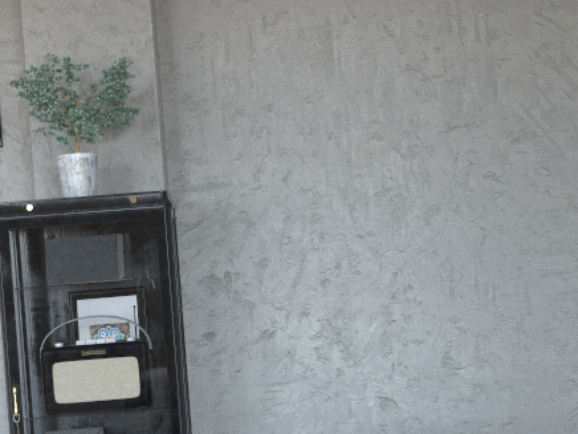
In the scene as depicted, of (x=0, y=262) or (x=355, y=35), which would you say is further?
(x=355, y=35)

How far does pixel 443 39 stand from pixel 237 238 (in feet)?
3.57

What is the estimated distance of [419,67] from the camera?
447 cm

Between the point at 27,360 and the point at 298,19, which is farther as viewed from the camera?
the point at 298,19

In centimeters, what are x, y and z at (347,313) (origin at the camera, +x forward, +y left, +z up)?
(444, -22, -37)

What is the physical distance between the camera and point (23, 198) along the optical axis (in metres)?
4.40

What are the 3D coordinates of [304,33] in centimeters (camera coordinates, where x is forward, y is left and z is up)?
(445, -6, 69)

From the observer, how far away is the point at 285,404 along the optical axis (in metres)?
4.43

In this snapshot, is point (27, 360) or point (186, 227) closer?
point (27, 360)

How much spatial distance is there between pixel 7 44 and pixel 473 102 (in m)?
1.77

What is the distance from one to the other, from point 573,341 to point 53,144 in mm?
2084

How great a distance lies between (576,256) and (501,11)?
3.21 feet

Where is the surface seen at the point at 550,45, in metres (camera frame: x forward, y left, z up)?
(4.50, -1.00, 0.65)

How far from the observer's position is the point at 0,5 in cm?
440

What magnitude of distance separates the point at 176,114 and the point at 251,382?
1.05 meters

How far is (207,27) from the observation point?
4436mm

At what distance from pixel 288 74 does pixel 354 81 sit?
0.25 m

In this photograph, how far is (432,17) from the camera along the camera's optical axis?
4478 millimetres

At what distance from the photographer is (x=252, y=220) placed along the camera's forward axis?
4.43 m

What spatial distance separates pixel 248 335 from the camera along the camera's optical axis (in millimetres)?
4428

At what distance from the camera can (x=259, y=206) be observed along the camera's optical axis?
444 centimetres
